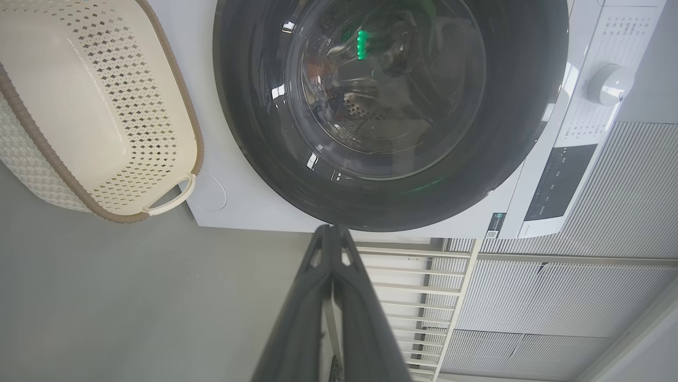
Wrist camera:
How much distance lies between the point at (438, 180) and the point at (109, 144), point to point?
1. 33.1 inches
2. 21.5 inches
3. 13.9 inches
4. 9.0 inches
2

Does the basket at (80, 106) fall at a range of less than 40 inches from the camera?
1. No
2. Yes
2

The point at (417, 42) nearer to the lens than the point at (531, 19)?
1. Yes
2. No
2

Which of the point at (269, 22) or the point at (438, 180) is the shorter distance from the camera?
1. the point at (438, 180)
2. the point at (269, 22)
2

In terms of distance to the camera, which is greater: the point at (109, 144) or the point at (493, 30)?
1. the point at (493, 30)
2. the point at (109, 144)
2

